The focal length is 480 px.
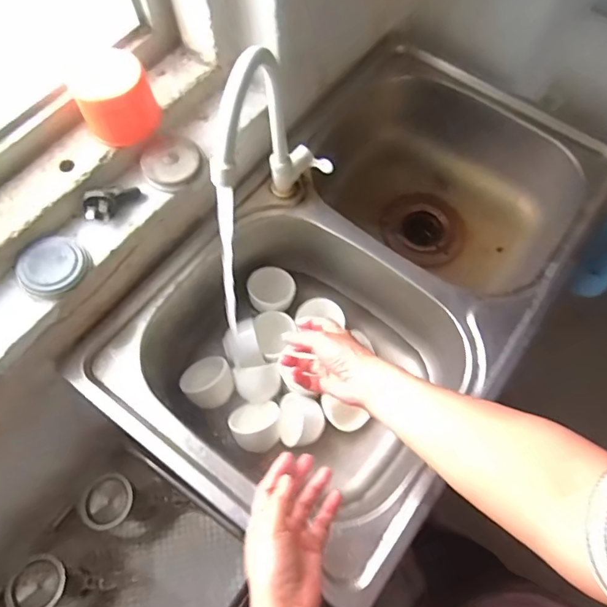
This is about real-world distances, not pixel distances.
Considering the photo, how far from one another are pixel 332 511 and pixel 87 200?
464 millimetres

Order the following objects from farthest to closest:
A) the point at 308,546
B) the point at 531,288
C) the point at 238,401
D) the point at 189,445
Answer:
1. the point at 238,401
2. the point at 531,288
3. the point at 189,445
4. the point at 308,546

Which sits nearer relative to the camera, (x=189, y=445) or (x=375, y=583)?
(x=375, y=583)

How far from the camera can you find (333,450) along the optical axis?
771 millimetres

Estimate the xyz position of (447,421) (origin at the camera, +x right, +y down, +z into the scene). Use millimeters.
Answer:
(120, 99, 398)

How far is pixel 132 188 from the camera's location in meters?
0.639

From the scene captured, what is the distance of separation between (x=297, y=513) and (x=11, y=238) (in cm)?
45.7

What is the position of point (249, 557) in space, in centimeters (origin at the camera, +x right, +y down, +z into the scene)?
(-4.6, 22.0, 41.9)

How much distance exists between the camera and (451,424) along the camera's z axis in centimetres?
39.4

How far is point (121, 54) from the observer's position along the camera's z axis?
617mm

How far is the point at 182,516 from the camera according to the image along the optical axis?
86.6cm

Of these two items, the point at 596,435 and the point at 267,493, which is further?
the point at 596,435

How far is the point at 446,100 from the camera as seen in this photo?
2.860 ft

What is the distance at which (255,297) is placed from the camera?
2.610ft

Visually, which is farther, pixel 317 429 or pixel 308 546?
pixel 317 429

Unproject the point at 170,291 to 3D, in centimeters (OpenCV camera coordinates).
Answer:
(-18.7, -1.6, 69.0)

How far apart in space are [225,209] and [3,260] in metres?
0.292

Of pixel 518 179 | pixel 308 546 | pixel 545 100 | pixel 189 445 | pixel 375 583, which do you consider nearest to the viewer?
pixel 308 546

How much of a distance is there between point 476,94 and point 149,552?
981mm

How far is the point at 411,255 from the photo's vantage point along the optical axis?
2.988ft

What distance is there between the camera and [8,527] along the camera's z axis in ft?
2.540

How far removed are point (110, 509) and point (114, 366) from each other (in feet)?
0.926

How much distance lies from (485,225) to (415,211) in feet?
0.447
